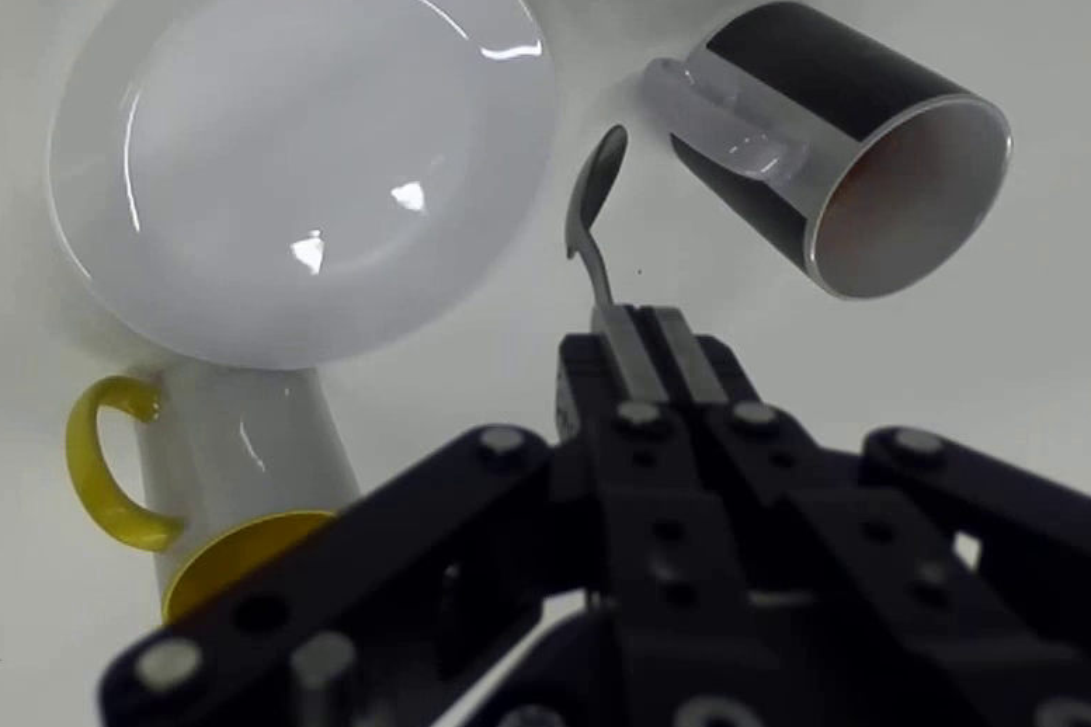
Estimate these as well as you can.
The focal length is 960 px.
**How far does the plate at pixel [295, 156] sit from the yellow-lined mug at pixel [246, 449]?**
approximately 11.2 cm

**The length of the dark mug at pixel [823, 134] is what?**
approximately 13.0 cm

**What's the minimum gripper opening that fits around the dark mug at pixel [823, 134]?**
approximately 8.2 cm

